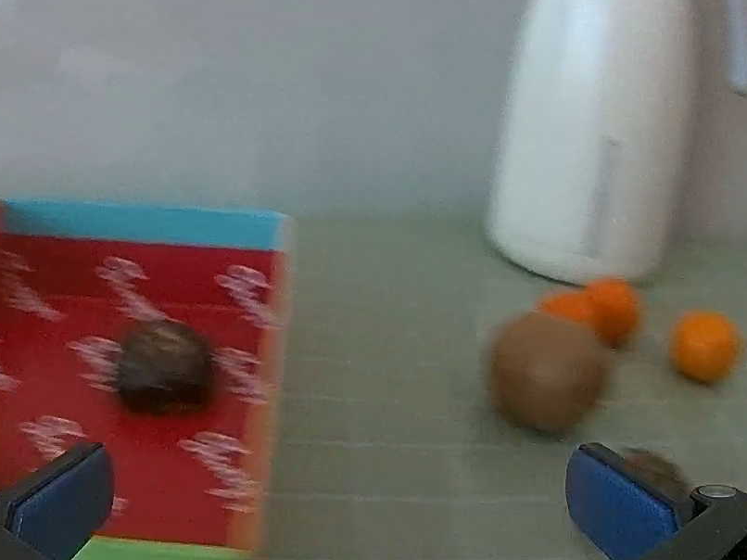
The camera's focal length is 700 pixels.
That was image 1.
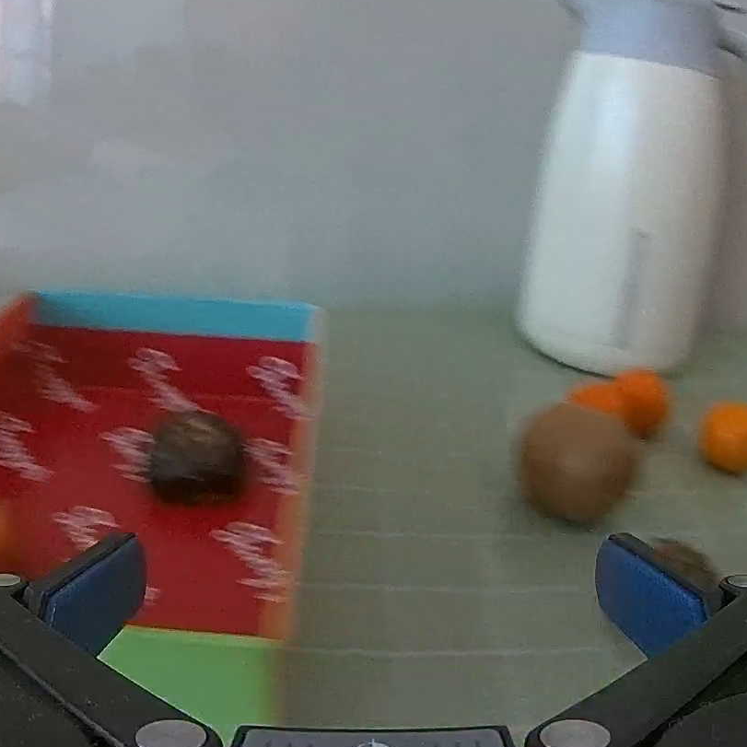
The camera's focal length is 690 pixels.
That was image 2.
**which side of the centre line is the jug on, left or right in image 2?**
right

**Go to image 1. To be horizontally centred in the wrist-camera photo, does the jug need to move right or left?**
left

